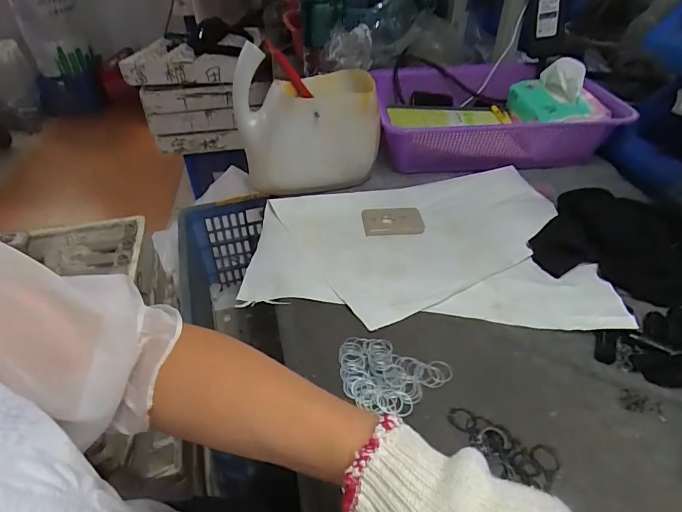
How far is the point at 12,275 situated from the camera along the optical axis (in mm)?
223

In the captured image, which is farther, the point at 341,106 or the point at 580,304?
the point at 341,106

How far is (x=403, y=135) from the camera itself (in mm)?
599

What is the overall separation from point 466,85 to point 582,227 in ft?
1.25

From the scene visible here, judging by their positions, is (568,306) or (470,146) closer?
(568,306)

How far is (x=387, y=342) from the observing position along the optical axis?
42.5 centimetres

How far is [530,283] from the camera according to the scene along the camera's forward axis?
0.49m

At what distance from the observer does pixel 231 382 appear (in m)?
0.26

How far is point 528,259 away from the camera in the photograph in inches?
20.67

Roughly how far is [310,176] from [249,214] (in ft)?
0.92

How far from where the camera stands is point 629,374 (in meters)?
0.41

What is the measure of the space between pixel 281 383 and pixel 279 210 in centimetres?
35.5

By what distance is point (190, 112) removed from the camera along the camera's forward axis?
1.53 m

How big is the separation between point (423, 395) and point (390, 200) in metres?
0.30

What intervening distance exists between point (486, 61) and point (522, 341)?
0.58 metres

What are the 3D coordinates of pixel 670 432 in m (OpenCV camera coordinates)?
(0.267, 0.144, 0.373)

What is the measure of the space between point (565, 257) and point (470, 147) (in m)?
0.21

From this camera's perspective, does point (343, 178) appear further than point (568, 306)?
Yes

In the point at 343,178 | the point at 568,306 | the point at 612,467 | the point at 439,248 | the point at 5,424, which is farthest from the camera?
the point at 343,178

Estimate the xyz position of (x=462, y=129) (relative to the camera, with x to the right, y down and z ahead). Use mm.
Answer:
(165, -176, 604)

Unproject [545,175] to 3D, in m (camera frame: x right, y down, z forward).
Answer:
(0.309, -0.123, 0.679)

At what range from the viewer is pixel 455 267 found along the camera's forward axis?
509mm

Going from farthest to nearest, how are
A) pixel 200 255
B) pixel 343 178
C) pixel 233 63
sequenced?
pixel 233 63, pixel 200 255, pixel 343 178
